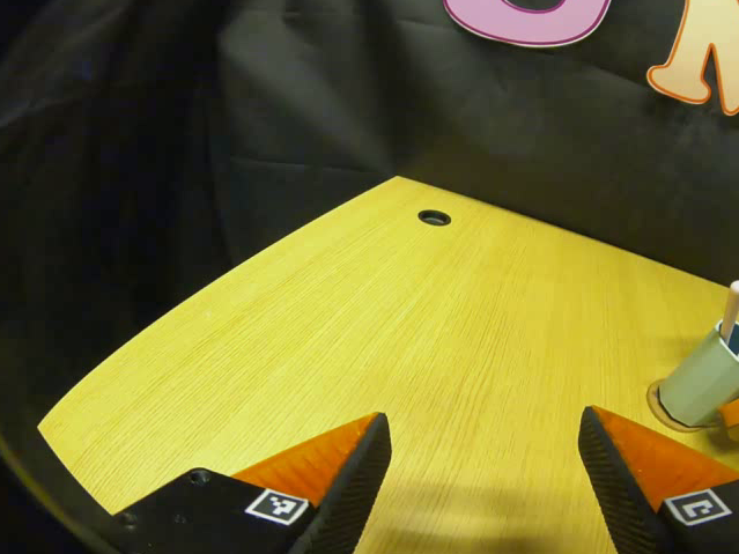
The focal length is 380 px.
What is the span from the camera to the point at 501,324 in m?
0.397

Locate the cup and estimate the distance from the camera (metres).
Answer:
(702,379), 0.224 metres

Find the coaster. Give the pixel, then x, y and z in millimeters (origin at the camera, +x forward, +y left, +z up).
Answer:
(653, 404), at (281, -283, -161)

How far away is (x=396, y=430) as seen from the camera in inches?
11.06

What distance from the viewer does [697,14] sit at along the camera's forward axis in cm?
25.5

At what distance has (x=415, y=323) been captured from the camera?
392 millimetres

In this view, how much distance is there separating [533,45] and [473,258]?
0.406 meters

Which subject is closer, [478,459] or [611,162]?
[478,459]

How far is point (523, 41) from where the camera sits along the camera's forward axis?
0.439 meters

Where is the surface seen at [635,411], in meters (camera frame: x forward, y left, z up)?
(0.280, -0.255, -0.163)

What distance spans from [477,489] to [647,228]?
596mm

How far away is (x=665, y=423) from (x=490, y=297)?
27.0cm

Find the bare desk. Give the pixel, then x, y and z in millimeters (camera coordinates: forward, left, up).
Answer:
[397, 325], at (388, -28, -58)

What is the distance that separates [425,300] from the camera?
0.425 m

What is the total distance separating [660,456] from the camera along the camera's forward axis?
7.7 cm

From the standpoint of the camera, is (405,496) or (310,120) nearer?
(405,496)

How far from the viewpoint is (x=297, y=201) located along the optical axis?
0.747 metres

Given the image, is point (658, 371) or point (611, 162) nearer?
point (658, 371)

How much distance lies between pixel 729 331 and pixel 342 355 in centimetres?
35.9

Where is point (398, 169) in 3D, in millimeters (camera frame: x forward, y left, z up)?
(694, -48, 236)
